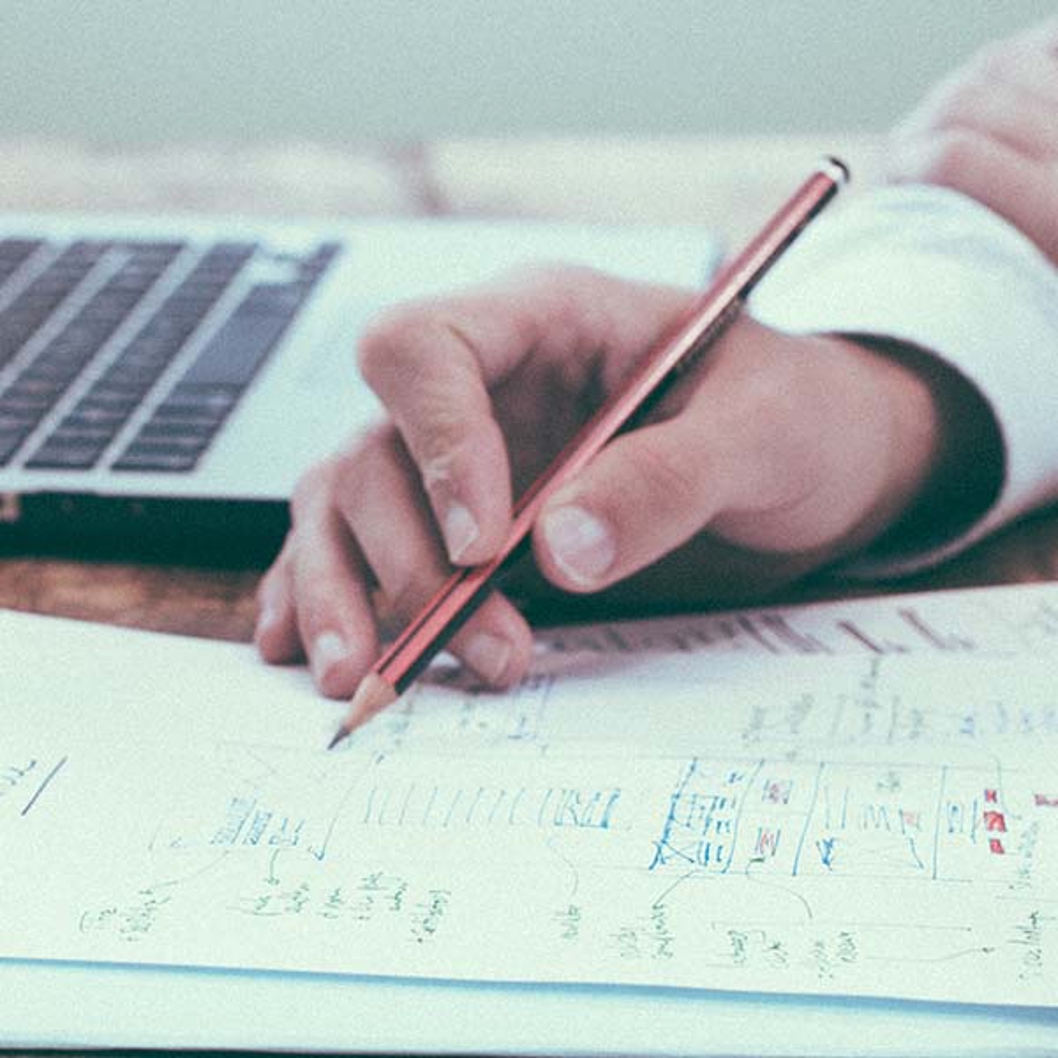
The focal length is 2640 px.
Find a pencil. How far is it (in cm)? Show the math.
Location: (589, 443)
Opposite edges: (330, 745), (838, 163)
Apparent span = √((838 - 330)² + (745 - 163)²) = 773 px
Actual span ≈ 15.5 cm
Distance from the camera = focal length × actual span / apparent span = 2640 × 15.5 / 773 = 52.9 cm
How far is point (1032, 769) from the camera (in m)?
0.475
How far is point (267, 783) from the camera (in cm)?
48.1
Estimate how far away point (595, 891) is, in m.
0.445
